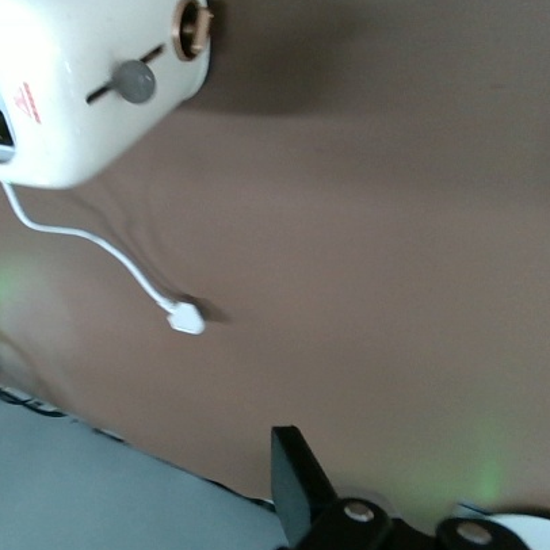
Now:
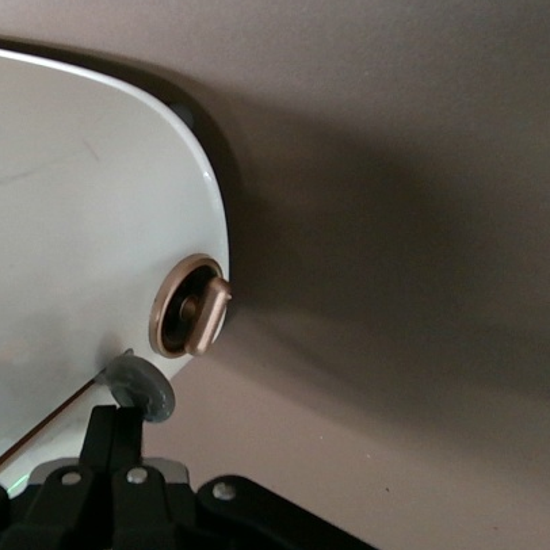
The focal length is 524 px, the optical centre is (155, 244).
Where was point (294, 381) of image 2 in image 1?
[254, 98]
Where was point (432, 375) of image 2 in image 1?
[325, 48]
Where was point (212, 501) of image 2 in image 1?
on the gripper
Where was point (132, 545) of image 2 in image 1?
on the gripper
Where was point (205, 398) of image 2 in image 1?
[201, 150]
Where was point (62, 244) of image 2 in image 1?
out of view
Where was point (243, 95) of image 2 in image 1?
out of view
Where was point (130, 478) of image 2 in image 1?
on the gripper
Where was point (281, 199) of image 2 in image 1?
out of view
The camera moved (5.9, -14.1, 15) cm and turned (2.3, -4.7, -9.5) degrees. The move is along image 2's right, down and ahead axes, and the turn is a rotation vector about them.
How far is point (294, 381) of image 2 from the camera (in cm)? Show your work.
Same point in image 1: (254, 98)
Lens distortion: small
Corrected for the turn = (254, 98) rotated by (-2.3, 4.7, 9.5) degrees = (319, 140)
Disparity in y = 140 - 381 = -241 px
Pixels from centre = 140 - 244 = -104 px
Depth = (focal length · move down - pixels from centre · move ahead) / disparity = (524 · (-14.1) - (-104) · 15) / (-241) = (-7388.4 - (-1560)) / (-241) = -5828.4 / (-241) = 24.2 cm
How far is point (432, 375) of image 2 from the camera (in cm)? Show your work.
Same point in image 1: (325, 48)
Lens distortion: small
Corrected for the turn = (325, 48) rotated by (-2.3, 4.7, 9.5) degrees = (400, 100)
Disparity in y = 100 - 375 = -275 px
Pixels from centre = 100 - 244 = -144 px
Depth = (focal length · move down - pixels from centre · move ahead) / disparity = (524 · (-14.1) - (-144) · 15) / (-275) = (-7388.4 - (-2160)) / (-275) = -5228.4 / (-275) = 19.0 cm
